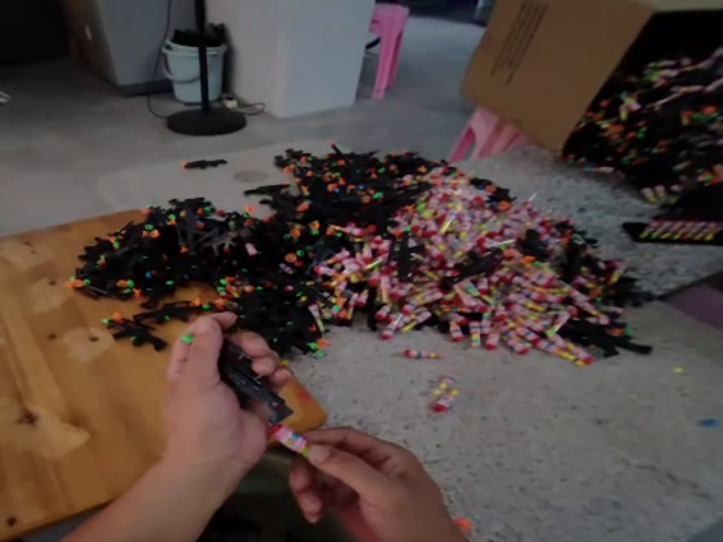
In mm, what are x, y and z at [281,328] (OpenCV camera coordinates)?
(-107, 104, 658)

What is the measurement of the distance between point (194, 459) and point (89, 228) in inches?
27.98

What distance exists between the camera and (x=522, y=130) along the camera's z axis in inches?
63.00

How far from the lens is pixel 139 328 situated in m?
0.611

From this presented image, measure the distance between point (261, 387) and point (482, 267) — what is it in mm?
513

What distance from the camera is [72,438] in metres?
0.439

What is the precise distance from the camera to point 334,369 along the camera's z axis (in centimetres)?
63.1

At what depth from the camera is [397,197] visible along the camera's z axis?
83.5cm

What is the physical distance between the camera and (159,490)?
255 millimetres

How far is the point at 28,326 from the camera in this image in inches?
23.25

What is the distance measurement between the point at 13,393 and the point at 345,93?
2894 millimetres

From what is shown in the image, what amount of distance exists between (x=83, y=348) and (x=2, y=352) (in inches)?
4.34

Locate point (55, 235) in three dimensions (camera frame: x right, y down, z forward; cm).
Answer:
(-53.0, -9.2, 78.8)

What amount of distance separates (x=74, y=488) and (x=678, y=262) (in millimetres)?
1061

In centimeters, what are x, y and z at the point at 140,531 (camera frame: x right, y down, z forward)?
(-13.0, 20.9, 23.7)

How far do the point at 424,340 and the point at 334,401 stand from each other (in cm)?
19.3

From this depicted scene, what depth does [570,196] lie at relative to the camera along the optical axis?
118.9cm

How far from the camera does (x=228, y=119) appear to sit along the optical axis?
9.411 ft
